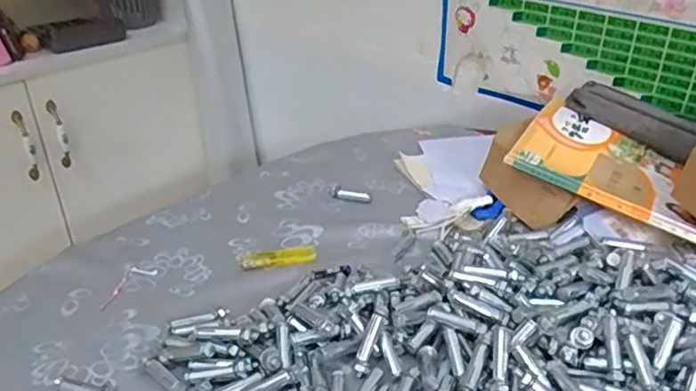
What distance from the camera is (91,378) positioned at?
0.497 meters

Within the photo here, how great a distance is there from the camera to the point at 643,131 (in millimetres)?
699

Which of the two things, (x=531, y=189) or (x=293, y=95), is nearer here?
(x=531, y=189)

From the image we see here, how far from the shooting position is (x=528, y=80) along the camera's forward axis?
86.9cm

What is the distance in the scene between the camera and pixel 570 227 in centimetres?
62.7

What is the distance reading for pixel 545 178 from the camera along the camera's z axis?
2.101 ft

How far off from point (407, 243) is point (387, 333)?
0.517 ft

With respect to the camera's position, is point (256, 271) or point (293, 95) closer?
point (256, 271)

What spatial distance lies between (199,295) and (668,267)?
43.7 cm

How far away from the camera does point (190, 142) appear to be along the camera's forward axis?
54.61 inches

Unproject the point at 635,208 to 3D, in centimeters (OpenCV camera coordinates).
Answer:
(28.8, 1.3, 60.5)

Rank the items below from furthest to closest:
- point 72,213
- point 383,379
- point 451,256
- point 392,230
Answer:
point 72,213, point 392,230, point 451,256, point 383,379

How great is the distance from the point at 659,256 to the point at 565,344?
0.464ft

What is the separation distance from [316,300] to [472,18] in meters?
0.547

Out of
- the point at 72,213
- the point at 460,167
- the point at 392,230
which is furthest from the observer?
the point at 72,213

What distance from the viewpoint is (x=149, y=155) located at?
4.390 feet

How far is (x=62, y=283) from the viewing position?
60.0 centimetres

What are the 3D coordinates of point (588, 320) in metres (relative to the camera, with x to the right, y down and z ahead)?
(0.195, 0.101, 0.490)

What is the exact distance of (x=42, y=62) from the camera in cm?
113.2

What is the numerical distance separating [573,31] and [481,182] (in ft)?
0.805

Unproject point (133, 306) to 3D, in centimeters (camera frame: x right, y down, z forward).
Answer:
(-20.2, 10.4, 56.8)

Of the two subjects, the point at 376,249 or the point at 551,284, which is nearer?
the point at 551,284

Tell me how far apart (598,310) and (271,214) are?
0.377 metres
